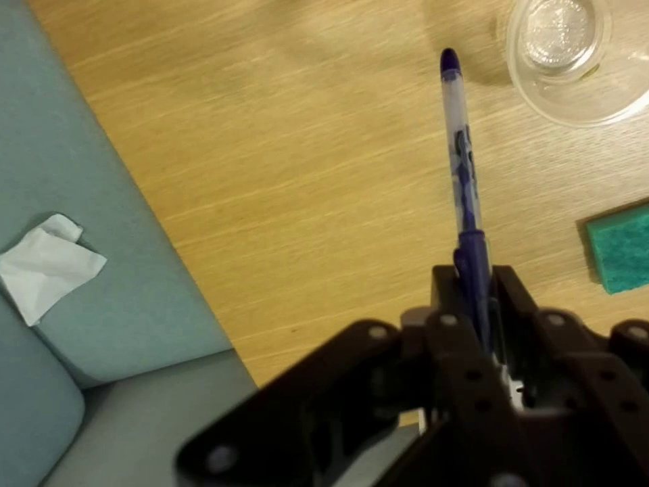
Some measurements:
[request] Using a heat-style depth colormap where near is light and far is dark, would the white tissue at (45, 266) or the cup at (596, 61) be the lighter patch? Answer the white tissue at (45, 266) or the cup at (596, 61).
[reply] the cup
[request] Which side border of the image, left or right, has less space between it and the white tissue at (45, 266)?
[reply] left
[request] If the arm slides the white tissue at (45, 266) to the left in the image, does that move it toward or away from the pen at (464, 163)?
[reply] away from
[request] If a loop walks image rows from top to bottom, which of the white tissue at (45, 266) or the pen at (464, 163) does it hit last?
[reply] the white tissue
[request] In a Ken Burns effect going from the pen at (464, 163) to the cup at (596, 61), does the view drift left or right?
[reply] right
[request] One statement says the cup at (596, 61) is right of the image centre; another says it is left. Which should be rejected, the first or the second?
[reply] the second
